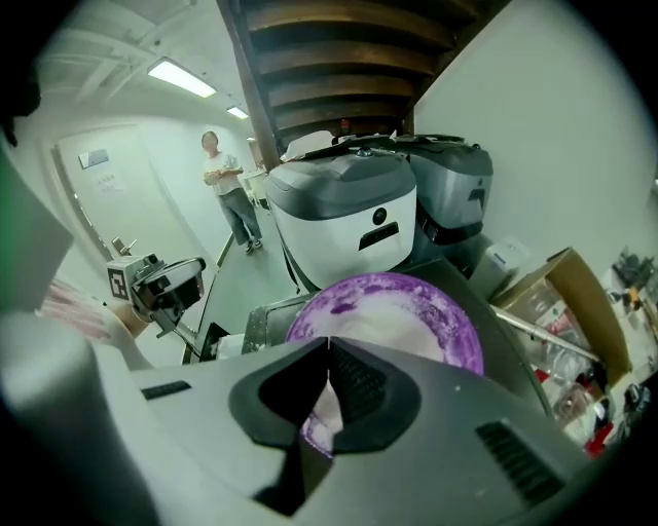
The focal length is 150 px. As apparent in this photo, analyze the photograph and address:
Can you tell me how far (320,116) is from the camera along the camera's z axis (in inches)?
40.20

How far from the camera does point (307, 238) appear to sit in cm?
43.5

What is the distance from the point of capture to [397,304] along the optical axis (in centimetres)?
17.8

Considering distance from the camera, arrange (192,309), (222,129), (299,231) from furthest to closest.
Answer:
(222,129) → (192,309) → (299,231)

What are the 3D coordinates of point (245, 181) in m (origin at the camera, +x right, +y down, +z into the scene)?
(-2.106, -1.981, 3.410)

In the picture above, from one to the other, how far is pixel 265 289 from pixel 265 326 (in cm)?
143.5

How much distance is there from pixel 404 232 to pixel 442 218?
36.4 centimetres

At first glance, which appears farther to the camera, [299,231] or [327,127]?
[327,127]

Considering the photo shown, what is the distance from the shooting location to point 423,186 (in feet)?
2.232

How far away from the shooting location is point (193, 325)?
130.6 cm

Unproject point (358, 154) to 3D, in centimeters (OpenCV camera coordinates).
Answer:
(7.8, -27.6, 35.8)

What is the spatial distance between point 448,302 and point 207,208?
2988 millimetres

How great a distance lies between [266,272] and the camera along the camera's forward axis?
1811 millimetres

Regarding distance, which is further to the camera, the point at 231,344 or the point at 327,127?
the point at 327,127

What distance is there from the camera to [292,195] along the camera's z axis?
38.6cm

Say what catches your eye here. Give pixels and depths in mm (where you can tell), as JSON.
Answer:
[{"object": "person", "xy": [231, 190]}, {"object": "tub", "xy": [411, 309], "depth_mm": 170}]

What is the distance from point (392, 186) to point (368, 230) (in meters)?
0.146

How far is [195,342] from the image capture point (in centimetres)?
123.5
